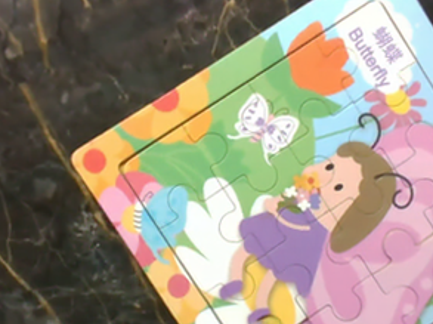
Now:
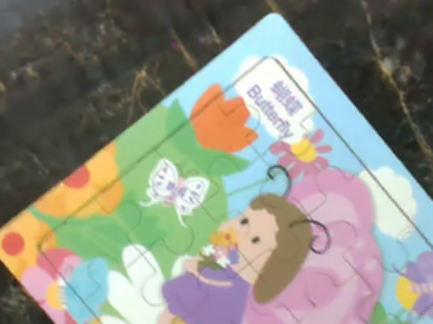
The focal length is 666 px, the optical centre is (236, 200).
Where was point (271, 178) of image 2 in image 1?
[361, 126]
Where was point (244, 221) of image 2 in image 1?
[329, 166]
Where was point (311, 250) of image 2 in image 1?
[392, 204]
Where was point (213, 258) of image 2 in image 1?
[294, 200]
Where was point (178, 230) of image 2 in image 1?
[262, 167]
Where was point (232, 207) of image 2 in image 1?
[319, 151]
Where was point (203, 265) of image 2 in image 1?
[283, 206]
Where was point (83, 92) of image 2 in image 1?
[169, 16]
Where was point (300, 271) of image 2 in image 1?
[380, 224]
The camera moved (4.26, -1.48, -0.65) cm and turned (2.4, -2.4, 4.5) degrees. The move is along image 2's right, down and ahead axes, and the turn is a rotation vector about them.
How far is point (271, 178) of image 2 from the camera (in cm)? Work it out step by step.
Match in image 1: (361, 126)
Lens distortion: small
Corrected for the turn = (361, 126) rotated by (-2.4, 2.4, -4.5) degrees = (384, 143)
Disparity in x = 384 - 271 = 113 px
Pixels from centre = 384 - 236 = 148 px
Depth = (focal length · move right - pixels from centre · move ahead) / disparity = (666 · 4.26 - 148 · (-0.65)) / 113 = (2837.16 - (-96.2)) / 113 = 2933.36 / 113 = 26.0 cm
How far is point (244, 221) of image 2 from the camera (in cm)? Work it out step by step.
Match in image 1: (329, 166)
Lens distortion: small
Corrected for the turn = (329, 166) rotated by (-2.4, 2.4, -4.5) degrees = (356, 185)
Disparity in x = 356 - 244 = 112 px
Pixels from centre = 356 - 236 = 120 px
Depth = (focal length · move right - pixels from centre · move ahead) / disparity = (666 · 4.26 - 120 · (-0.65)) / 112 = (2837.16 - (-78)) / 112 = 2915.16 / 112 = 26.0 cm
